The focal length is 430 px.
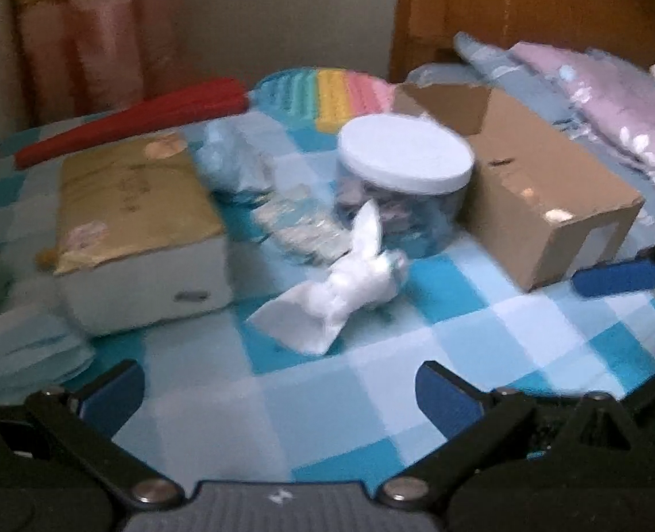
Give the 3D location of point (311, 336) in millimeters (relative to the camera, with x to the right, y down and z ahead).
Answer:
(-9, 38, 230)

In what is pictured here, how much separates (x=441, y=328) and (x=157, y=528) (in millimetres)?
233

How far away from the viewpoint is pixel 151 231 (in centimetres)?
20.8

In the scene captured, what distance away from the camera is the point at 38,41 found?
445 mm

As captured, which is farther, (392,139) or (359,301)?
(392,139)

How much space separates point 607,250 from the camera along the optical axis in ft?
1.003

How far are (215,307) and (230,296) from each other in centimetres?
1.1

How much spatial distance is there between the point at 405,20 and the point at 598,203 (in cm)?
95.3

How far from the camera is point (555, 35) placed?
3.905 ft

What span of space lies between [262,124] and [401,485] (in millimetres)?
441

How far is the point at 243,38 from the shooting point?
105.5cm

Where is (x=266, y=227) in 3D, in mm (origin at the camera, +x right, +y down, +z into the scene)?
(-42, -27, 295)

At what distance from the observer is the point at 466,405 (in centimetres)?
10.3

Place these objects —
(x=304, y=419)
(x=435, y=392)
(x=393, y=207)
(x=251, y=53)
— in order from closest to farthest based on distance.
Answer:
(x=435, y=392) < (x=304, y=419) < (x=393, y=207) < (x=251, y=53)

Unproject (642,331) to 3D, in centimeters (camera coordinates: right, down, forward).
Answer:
(25.3, 5.2, 27.1)

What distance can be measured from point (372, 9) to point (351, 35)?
4.29 inches

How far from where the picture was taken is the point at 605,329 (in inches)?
10.64

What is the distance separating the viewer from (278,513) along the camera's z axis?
0.050 metres

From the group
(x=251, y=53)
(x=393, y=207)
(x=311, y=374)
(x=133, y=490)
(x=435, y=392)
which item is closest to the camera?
(x=133, y=490)

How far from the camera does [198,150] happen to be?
0.374 metres

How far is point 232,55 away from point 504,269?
1.049 meters

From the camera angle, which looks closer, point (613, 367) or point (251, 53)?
point (613, 367)

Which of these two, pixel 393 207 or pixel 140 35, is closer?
pixel 393 207
